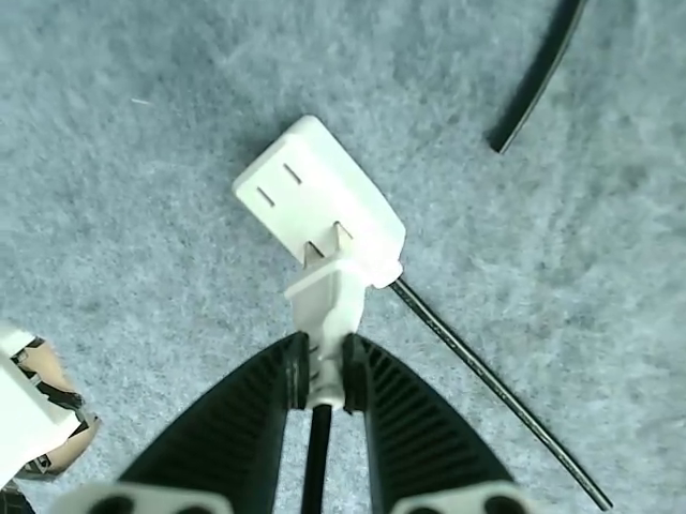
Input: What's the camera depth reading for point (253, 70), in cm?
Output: 14.2 centimeters
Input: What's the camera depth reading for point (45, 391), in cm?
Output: 24.1 centimeters
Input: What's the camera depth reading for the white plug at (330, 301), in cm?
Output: 12.9 centimeters
